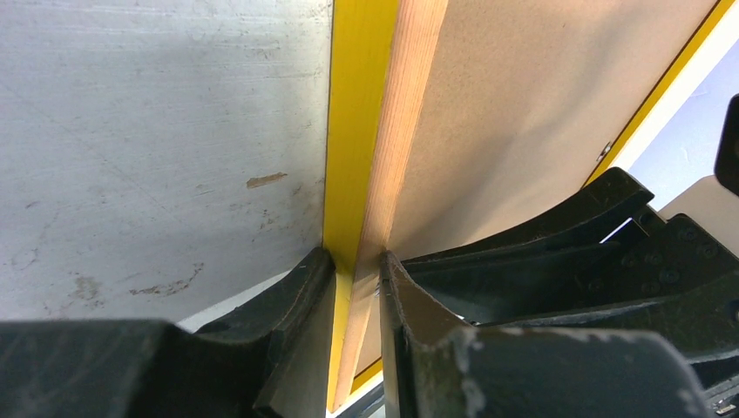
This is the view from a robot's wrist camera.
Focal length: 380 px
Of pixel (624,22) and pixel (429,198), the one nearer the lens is pixel (429,198).
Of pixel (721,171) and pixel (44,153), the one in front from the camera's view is pixel (44,153).
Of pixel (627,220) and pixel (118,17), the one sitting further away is pixel (627,220).
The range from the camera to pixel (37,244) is 7.5 cm.
